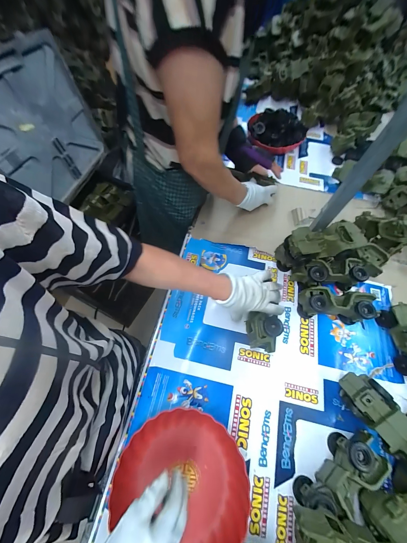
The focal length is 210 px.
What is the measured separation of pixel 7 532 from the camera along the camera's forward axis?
17.7 centimetres

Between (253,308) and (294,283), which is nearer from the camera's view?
(253,308)

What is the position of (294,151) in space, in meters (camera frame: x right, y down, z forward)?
(0.373, -0.491, 0.862)

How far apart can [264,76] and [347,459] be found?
1.507 meters

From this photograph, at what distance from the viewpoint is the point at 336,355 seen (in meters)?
0.532

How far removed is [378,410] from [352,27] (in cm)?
136.2

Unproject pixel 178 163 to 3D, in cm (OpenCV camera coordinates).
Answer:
(-6.0, -25.6, 50.4)

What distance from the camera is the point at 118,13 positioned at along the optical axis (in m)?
0.308

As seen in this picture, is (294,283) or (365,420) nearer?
(365,420)

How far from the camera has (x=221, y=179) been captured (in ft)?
1.634

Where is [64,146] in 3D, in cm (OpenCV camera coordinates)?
(-42.4, -38.1, 64.3)

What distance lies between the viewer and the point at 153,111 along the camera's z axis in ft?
1.366

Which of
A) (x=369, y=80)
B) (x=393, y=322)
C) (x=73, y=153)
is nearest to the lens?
(x=393, y=322)

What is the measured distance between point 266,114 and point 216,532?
1239 millimetres

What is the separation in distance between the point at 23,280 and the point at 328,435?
0.615 m

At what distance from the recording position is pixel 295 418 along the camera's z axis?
18.55 inches

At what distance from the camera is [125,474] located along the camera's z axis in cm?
39.8

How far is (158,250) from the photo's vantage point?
1.237 feet

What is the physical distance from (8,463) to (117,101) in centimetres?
144.5

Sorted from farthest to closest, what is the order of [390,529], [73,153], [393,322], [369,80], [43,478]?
[369,80] → [73,153] → [393,322] → [390,529] → [43,478]

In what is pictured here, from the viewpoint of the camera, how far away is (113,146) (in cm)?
106.4

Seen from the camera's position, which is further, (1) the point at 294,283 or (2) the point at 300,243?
(1) the point at 294,283

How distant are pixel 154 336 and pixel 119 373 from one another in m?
0.167
